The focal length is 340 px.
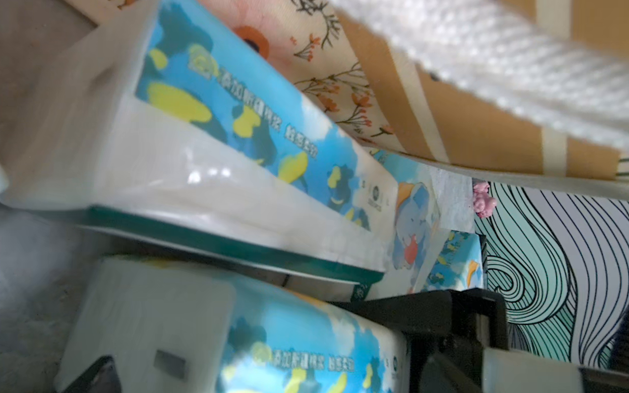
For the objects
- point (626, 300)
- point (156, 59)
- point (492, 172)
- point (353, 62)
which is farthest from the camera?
point (626, 300)

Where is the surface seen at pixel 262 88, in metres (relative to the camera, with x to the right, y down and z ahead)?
(-0.016, -0.030, 0.097)

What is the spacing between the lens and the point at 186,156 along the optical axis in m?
0.079

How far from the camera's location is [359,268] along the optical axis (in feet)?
0.505

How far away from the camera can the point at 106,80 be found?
0.239ft

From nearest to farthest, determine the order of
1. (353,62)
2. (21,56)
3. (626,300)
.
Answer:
(21,56), (353,62), (626,300)

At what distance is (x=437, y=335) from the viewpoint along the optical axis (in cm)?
18.5

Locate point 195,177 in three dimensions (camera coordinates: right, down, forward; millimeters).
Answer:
(-30, -4, 81)

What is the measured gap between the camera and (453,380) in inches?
3.53

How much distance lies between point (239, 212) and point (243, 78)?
0.114 feet

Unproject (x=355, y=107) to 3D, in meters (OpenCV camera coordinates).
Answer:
(0.023, -0.050, 0.206)

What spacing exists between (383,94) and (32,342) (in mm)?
193

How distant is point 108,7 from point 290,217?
0.116m

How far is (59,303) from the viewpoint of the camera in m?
0.132

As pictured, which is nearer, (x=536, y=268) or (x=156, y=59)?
(x=156, y=59)

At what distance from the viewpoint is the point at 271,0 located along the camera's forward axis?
0.148 meters

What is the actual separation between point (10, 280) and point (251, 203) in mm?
103

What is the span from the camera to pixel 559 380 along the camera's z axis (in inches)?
4.45

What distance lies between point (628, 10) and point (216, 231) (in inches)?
5.69

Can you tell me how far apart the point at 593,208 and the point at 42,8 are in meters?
0.776

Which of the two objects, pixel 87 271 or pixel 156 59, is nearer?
pixel 156 59

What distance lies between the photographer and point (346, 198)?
0.141m
